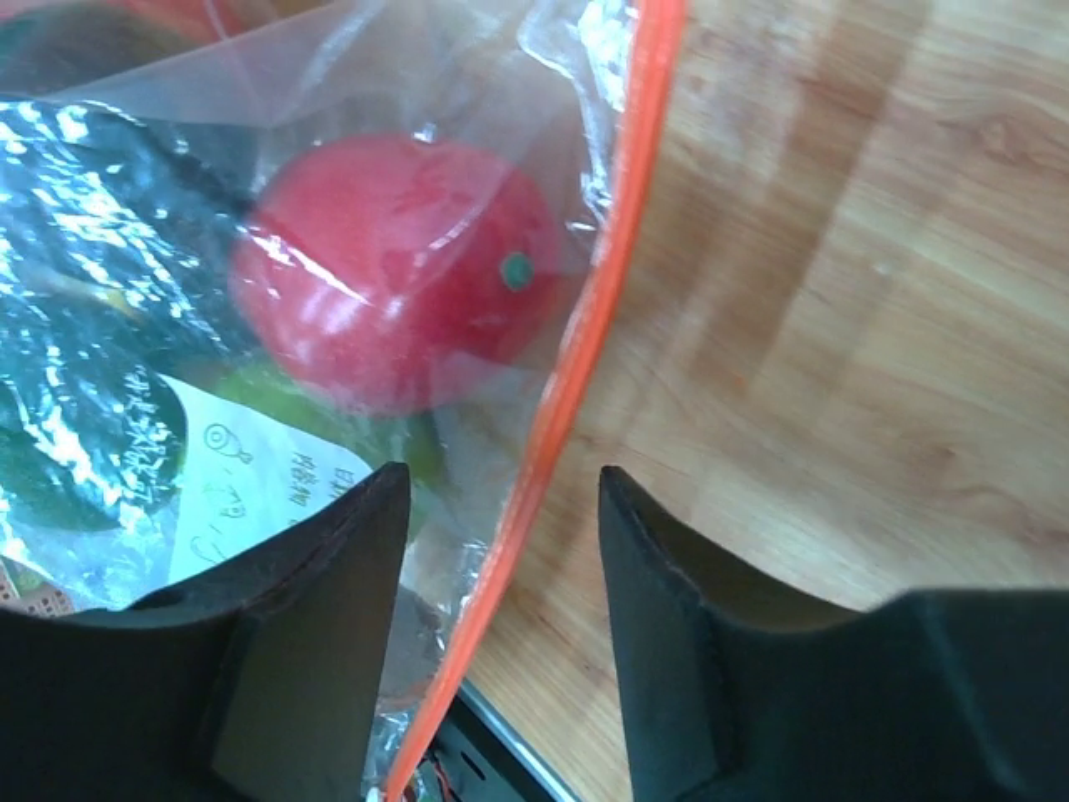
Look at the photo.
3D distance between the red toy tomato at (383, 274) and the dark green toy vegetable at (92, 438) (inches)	4
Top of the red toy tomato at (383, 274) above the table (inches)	3
